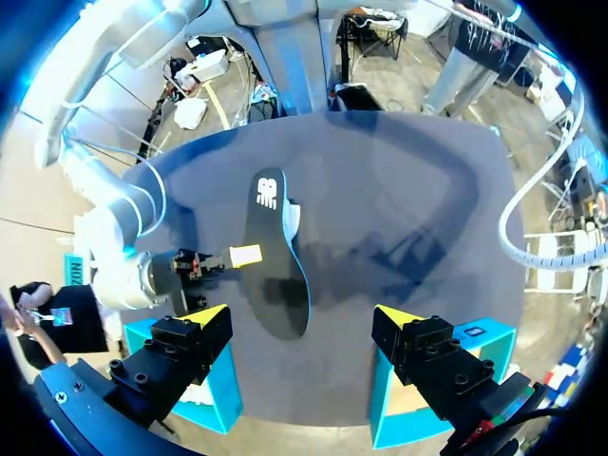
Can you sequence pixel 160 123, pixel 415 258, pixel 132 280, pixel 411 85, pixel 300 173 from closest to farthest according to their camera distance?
pixel 132 280
pixel 415 258
pixel 300 173
pixel 411 85
pixel 160 123

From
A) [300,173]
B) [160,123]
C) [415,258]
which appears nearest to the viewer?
[415,258]

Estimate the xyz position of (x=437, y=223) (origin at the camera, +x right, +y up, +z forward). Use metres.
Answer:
(0.349, 0.023, 0.436)

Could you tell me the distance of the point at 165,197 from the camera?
58.4 centimetres

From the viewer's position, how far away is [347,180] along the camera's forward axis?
488mm

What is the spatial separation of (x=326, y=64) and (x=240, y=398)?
1.285 m

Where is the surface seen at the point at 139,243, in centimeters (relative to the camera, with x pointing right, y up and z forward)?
(-63.6, -4.2, 59.1)

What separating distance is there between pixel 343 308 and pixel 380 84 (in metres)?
1.834

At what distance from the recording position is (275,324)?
25.4 centimetres

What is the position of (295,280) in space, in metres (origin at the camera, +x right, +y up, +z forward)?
(-0.008, -0.062, 0.253)

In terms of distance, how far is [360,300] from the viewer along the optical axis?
448 millimetres

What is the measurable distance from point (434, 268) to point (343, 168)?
350mm

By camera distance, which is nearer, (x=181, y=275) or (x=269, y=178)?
(x=181, y=275)

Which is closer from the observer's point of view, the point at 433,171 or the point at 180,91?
the point at 433,171

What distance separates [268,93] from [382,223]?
43.06 inches

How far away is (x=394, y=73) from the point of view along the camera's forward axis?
4.324ft

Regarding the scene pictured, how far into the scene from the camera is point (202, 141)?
0.585 metres

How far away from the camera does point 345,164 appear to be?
0.493 meters

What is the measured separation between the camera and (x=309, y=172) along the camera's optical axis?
506 mm

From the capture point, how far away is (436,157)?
45.4 cm

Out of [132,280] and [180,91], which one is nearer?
[132,280]

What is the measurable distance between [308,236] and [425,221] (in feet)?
0.994

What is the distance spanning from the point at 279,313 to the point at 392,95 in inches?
72.15
